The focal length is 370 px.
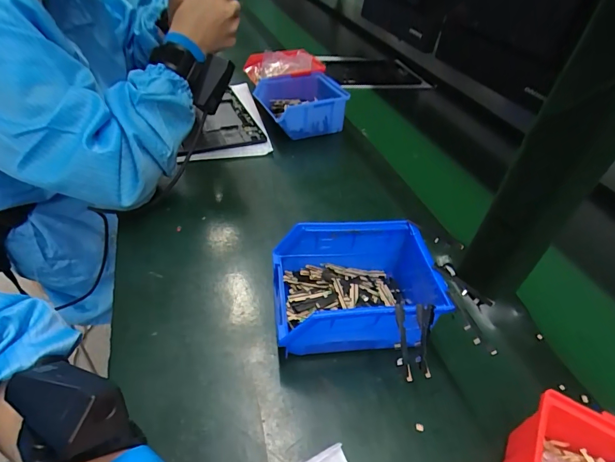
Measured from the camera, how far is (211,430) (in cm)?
27.7

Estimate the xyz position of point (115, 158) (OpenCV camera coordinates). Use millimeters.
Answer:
(-201, -76, 385)

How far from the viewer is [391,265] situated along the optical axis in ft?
1.260

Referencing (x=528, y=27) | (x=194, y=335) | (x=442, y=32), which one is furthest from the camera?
(x=528, y=27)

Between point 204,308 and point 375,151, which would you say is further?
point 375,151

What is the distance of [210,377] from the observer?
30.4 centimetres

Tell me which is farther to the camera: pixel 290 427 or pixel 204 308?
pixel 204 308

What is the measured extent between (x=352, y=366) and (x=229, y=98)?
574 mm

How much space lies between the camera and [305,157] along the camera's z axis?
59.1 cm

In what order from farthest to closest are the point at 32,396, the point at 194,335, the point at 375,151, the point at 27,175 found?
1. the point at 375,151
2. the point at 27,175
3. the point at 194,335
4. the point at 32,396

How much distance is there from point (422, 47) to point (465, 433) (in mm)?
888

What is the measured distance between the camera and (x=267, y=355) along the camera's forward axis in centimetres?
32.6

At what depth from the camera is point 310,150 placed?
1.984 feet

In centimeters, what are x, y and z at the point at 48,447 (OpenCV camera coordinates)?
(-13.1, 10.9, 18.5)

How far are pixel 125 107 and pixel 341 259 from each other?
0.968ft

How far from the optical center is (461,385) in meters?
0.314

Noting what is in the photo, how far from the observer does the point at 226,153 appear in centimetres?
55.7

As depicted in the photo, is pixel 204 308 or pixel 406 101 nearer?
pixel 204 308

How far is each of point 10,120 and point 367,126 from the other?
74.9 cm

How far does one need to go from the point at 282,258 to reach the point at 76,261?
41.6 cm

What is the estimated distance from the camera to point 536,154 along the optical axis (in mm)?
292

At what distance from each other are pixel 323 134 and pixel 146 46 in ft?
1.116

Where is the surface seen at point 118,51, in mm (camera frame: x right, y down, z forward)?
(-336, -319, 652)
